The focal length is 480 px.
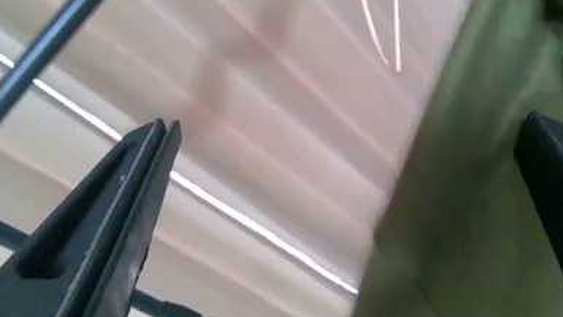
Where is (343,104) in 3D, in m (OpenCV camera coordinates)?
(0.117, -0.103, 0.897)

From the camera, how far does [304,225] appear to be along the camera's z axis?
948 mm

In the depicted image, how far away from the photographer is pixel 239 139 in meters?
0.834

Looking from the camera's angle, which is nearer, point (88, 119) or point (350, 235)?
point (88, 119)

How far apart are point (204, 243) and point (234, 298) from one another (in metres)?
0.151

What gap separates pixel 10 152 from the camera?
0.694m

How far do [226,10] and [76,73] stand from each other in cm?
24.0

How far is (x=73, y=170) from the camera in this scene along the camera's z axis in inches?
28.80

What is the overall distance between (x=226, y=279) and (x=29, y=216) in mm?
368

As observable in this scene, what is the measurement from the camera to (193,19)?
0.728 meters

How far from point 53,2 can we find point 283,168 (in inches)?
17.83

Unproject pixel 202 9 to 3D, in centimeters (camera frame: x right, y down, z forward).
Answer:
(-12.1, -22.8, 73.0)

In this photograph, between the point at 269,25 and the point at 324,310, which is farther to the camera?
the point at 324,310

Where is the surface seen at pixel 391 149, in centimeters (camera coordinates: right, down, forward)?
(22.9, -1.9, 98.1)

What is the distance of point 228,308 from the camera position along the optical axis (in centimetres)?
94.5

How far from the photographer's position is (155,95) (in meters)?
0.744

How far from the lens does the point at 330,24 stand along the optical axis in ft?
2.707

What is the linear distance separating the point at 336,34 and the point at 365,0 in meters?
0.084

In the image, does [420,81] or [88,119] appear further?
[420,81]

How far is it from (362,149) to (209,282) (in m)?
0.393

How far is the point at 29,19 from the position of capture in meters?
0.637
